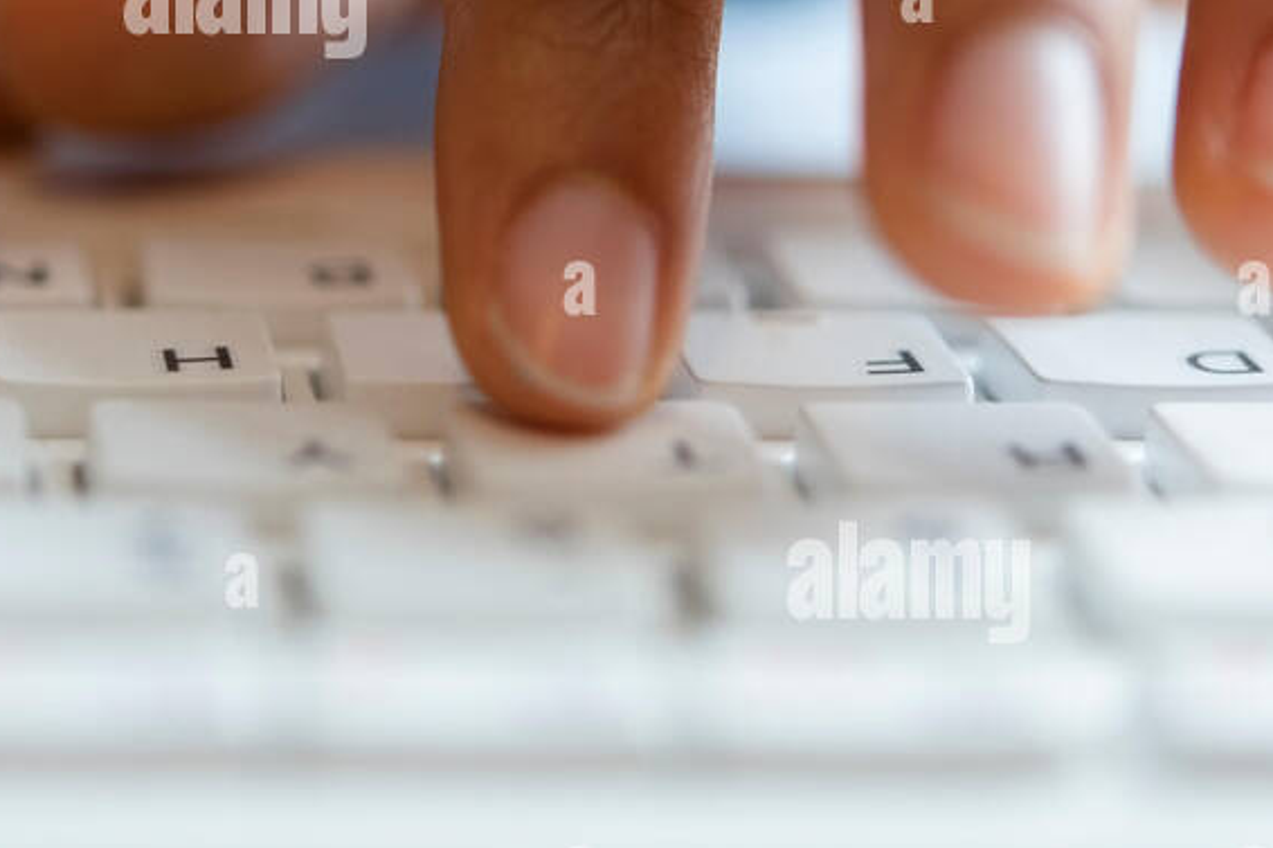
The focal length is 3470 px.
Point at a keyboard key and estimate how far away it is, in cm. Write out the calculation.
Position in the image: (898, 702)
Edge pixels: (682, 691), (1125, 702)
Apparent span = sqrt((1125 - 682)^2 + (702 - 691)^2) = 443 px
True span: about 1.9 cm
Distance from the camera = focal length * true span / apparent span = 3470 * 1.9 / 443 = 14.9 cm
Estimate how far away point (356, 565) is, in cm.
15.4
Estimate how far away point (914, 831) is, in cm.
14.5
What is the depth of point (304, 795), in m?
0.145
